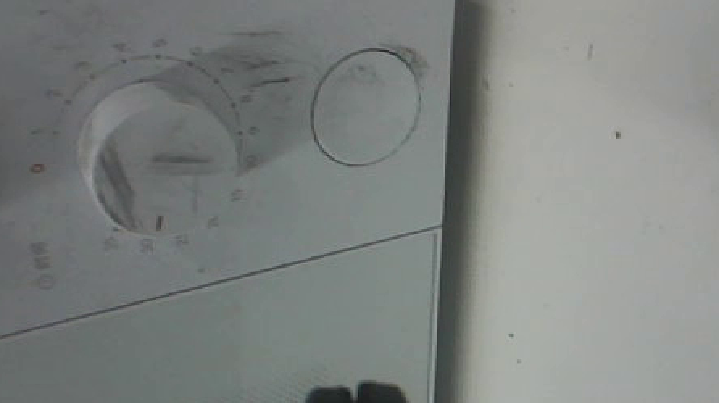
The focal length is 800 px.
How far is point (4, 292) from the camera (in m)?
0.212
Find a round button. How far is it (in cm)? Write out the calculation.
Location: (366, 107)
Endpoints: (365, 50), (365, 165)
Apparent size = 165 − 50 = 115 px
True size ≈ 3.4 cm
Depth = focal length × true size ÷ apparent size = 800 × 3.4 ÷ 115 = 23.7 cm
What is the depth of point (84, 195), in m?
0.210
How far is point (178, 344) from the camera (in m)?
0.243
